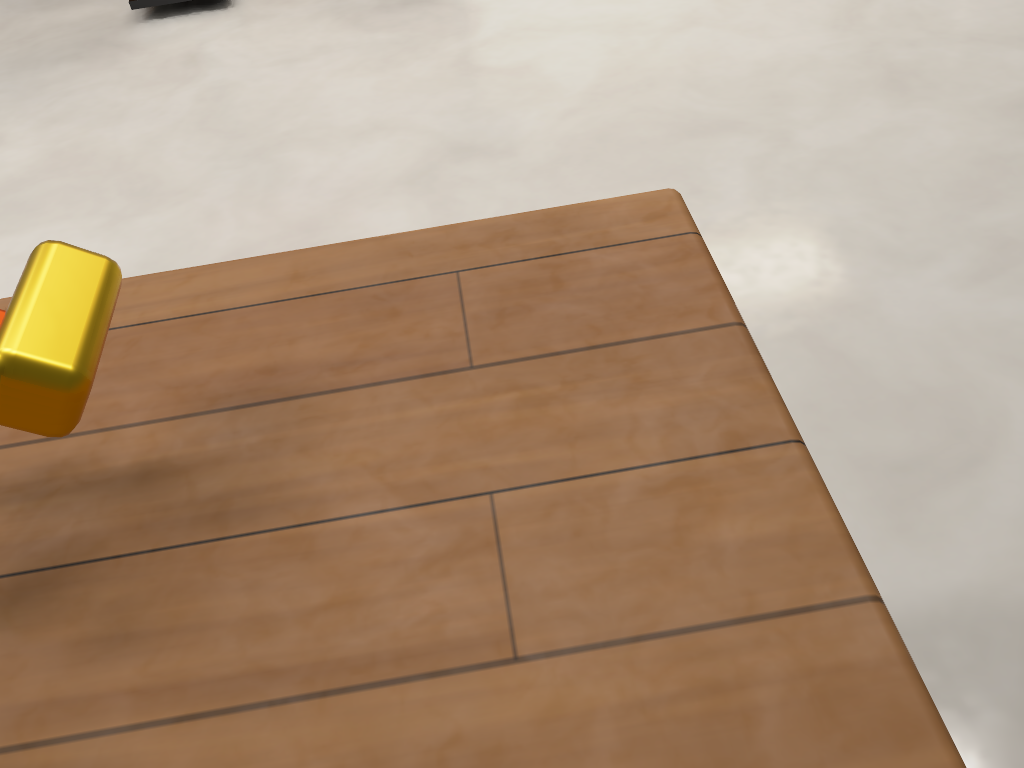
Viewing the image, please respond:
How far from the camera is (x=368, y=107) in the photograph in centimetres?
285.5

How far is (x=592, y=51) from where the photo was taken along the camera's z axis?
2.97 meters

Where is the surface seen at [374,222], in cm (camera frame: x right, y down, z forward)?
(-33.5, -39.4, 238.9)

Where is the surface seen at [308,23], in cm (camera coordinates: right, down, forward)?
(-70.3, -124.5, 338.4)

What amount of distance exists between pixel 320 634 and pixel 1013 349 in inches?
64.18

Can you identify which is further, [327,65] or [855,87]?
[327,65]

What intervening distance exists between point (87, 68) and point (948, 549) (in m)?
3.06

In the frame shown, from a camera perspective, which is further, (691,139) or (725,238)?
(691,139)

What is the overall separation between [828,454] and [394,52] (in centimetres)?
207.6

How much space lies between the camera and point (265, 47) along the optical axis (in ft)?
10.72

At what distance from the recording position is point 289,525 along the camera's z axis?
657mm

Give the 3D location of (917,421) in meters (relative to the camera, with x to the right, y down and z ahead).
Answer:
(0.710, 0.066, 1.714)

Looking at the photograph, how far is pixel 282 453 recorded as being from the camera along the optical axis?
709mm

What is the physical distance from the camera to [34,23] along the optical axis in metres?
3.68

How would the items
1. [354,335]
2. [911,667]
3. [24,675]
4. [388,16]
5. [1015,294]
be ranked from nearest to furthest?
1. [911,667]
2. [24,675]
3. [354,335]
4. [1015,294]
5. [388,16]

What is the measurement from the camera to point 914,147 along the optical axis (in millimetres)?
2372

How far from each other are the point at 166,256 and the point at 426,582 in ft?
6.51

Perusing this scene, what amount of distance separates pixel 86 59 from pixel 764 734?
351.3 cm

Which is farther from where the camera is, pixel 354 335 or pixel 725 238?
pixel 725 238

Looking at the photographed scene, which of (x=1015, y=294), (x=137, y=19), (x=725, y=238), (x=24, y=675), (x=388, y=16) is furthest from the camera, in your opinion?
(x=137, y=19)

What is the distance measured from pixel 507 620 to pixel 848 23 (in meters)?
2.82

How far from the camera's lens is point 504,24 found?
10.473 ft

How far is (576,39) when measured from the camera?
3045 millimetres
